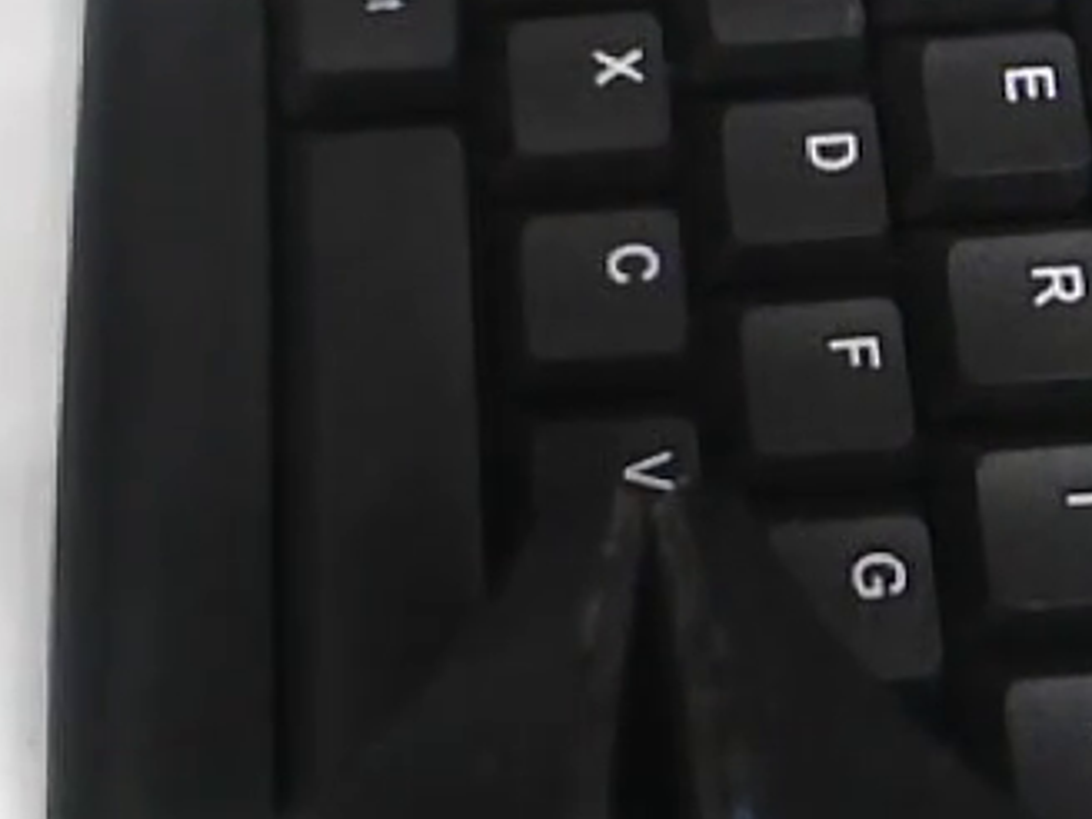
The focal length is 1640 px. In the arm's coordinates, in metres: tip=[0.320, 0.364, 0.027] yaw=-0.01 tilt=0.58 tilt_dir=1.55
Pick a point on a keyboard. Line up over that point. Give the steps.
Keyboard: at (887, 14)
Going straight down, the gripper lands at: (636, 680)
Gap right in the picture ≈ 0.023 m
Gap up in the picture ≈ 0.061 m
Picture right, in the arm's axes = (cos(yaw), sin(yaw)) = (cos(-0.01), sin(-0.01)) = (1.000, -0.010)
Picture up, in the arm's axes = (-sin(yaw), cos(yaw)) = (0.010, 1.000)
Move = gap right × picture right + gap up × picture up = 0.023 × (1.000, -0.010) + 0.061 × (0.010, 1.000) = (0.024, 0.061) m
New position = tip + move = (0.320, 0.364) + (0.024, 0.061) = (0.344, 0.425) m
Length of the move = √(0.024² + 0.061²) = 0.066 m
Lined up before moving (within 0.02 m)? 0.066 ≥ 0.02, so no
